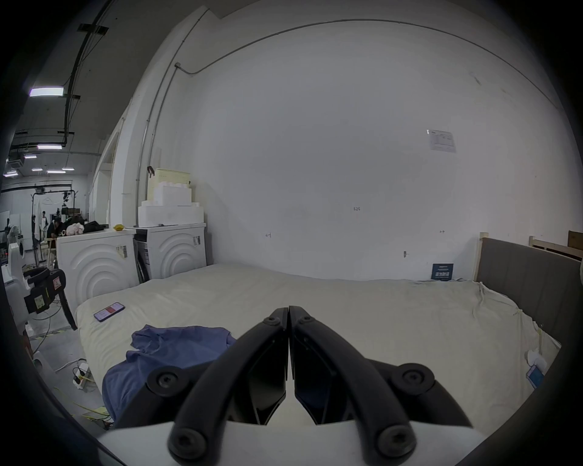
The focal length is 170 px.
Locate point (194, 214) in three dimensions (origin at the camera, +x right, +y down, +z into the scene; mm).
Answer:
(-857, -171, 1363)

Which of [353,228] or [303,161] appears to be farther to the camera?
[303,161]

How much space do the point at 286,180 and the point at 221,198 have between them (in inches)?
25.42

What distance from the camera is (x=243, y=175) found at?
1361mm

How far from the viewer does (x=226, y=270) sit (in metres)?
1.192

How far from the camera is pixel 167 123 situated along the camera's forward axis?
5.082 feet

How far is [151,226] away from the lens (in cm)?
95.4

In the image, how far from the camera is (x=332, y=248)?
114.7 centimetres

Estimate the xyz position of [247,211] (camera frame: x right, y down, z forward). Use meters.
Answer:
(-0.358, -0.178, 1.373)

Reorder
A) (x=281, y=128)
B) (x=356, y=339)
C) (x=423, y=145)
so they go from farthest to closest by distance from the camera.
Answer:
(x=281, y=128) → (x=423, y=145) → (x=356, y=339)

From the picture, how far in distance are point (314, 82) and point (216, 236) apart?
63.94 inches

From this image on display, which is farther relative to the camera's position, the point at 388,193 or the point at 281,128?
the point at 281,128

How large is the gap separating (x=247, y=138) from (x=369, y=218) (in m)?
1.182

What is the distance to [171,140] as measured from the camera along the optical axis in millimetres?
1679

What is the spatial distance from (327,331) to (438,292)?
1022 mm

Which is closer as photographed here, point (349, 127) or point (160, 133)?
point (349, 127)

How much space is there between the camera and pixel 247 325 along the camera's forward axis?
1.841 feet

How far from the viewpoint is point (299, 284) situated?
1.018 metres

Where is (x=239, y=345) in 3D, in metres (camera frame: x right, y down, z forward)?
(-0.023, 0.049, 0.063)

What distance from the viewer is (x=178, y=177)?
1.326 meters

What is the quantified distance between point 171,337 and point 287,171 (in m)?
1.191

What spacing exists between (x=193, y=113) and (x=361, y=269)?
2.478 m

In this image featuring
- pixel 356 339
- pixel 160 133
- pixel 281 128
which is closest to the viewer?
pixel 356 339
